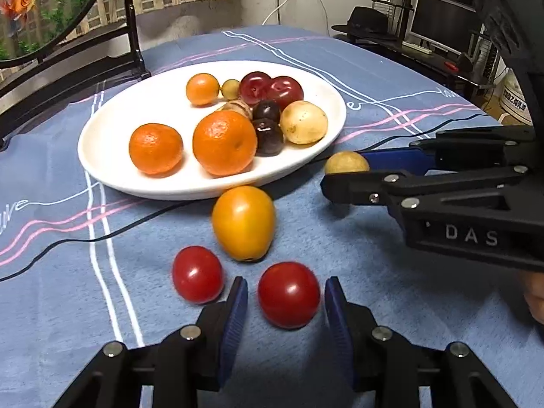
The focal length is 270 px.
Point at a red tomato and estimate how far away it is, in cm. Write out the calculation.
Position in the image: (289, 295)
Opposite edges: (257, 295), (320, 295)
Apparent size = 320 - 257 = 63 px
Physical size ~ 2.9 cm
Depth = focal length * physical size / apparent size = 270 * 2.9 / 63 = 12.4 cm
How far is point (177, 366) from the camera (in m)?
0.06
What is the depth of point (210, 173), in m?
0.18
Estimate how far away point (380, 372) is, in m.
0.06
